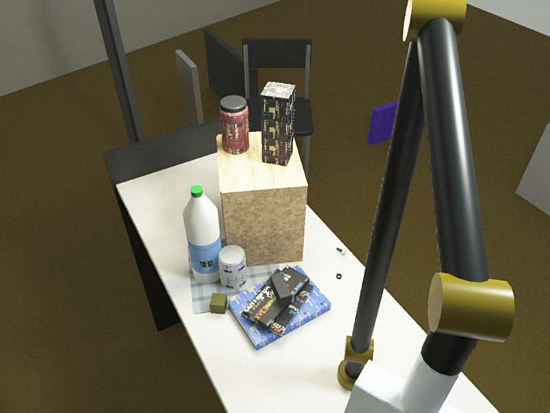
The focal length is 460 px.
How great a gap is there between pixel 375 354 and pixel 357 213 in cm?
178.0

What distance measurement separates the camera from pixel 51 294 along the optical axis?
2.403 meters

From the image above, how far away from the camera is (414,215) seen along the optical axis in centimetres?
284.5

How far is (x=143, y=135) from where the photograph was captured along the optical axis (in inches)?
110.32

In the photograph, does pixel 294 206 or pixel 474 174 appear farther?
pixel 294 206

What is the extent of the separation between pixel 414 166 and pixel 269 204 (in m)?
0.560

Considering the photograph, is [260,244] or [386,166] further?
[260,244]

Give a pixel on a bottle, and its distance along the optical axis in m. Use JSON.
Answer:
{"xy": [202, 235], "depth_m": 1.165}

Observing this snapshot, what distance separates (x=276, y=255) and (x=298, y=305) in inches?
7.19

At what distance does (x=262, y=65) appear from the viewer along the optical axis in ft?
9.331

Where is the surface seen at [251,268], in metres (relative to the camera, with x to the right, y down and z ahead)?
(-0.069, 0.181, 1.333)

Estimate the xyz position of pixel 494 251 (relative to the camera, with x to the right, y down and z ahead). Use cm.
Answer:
(125.9, 25.8, 262.8)

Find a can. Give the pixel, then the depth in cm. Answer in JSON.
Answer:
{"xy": [232, 267], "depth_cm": 120.9}

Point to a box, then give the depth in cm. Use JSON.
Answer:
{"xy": [280, 290], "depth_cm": 115.0}

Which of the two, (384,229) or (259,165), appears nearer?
(384,229)

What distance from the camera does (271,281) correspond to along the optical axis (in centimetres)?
118.9

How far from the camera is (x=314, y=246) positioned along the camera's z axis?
1398 mm

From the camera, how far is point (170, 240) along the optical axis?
1416 mm

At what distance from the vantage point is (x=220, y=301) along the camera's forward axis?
1.202m

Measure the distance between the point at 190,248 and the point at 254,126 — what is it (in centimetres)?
164.0
